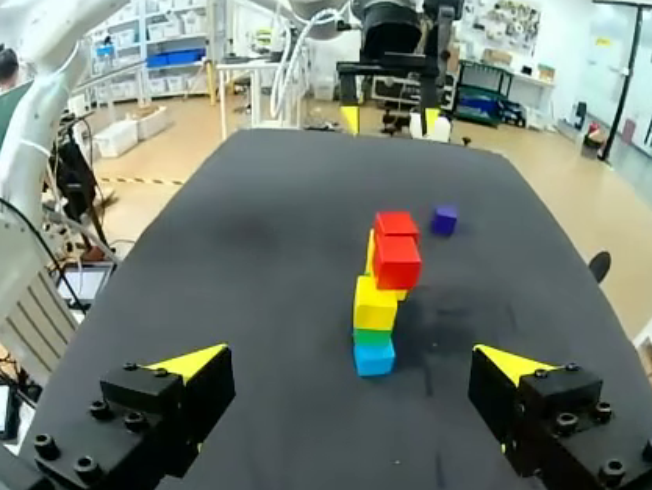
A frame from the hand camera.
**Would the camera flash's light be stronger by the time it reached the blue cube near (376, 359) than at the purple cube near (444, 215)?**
yes

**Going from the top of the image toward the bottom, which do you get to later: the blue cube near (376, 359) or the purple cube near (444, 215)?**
the blue cube

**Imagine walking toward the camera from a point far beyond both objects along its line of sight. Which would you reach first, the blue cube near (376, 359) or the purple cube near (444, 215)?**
the purple cube

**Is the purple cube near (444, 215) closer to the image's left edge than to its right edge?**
no

